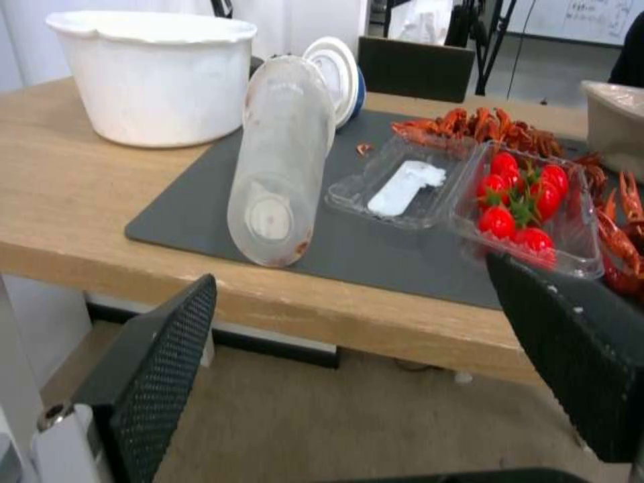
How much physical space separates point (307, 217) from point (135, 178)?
21.0cm

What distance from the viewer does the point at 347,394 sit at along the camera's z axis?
1.15 m

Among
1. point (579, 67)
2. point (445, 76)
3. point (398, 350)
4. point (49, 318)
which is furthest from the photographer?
point (579, 67)

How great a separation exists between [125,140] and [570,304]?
426mm

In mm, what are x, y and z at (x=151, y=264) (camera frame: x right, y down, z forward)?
(-122, 11, 236)

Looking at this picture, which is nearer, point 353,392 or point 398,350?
point 398,350

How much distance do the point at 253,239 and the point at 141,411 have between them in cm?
15.5

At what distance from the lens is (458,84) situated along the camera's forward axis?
0.68 metres

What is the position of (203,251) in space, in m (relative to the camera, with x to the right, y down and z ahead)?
(-0.088, 0.004, 0.247)

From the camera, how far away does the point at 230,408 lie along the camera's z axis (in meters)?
1.07

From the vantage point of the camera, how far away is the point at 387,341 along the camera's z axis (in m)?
0.21

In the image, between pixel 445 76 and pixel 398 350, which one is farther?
pixel 445 76

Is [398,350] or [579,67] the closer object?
[398,350]

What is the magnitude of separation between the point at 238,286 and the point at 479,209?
231 mm

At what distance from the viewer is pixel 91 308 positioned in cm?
129.8

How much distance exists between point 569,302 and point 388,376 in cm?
121.3

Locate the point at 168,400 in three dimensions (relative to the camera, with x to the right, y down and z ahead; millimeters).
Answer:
(-40, 31, 86)

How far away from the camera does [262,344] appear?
4.021 ft

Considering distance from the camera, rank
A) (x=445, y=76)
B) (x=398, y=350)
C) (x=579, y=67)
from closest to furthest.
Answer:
(x=398, y=350)
(x=445, y=76)
(x=579, y=67)

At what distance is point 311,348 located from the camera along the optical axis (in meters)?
1.20

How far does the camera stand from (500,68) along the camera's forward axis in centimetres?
262.2

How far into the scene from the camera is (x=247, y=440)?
1.00 meters

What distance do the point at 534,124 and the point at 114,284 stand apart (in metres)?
0.71
